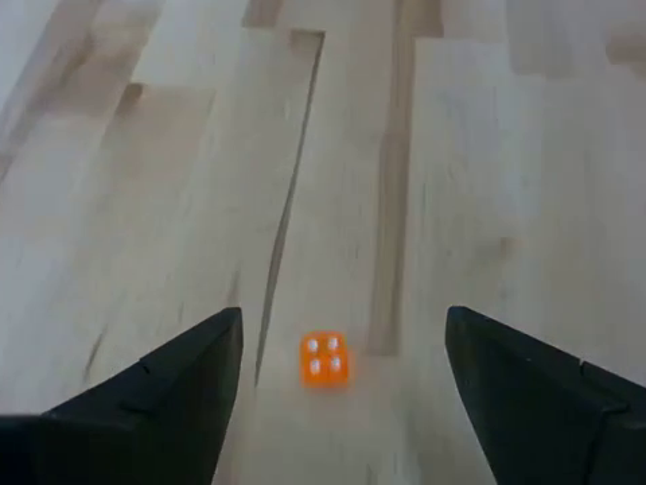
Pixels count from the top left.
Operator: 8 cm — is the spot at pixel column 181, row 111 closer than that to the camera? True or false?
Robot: false
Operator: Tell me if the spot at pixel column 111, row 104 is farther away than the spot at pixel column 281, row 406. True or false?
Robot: true
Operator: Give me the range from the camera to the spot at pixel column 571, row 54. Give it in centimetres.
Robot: around 20.6 cm
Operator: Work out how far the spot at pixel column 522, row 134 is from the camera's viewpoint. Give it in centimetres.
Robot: around 18.4 cm
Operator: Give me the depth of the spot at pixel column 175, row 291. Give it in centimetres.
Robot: around 15.2 cm
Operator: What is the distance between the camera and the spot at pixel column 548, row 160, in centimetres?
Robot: around 17.7 cm
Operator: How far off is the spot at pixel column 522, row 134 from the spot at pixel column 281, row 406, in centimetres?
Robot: around 14.4 cm
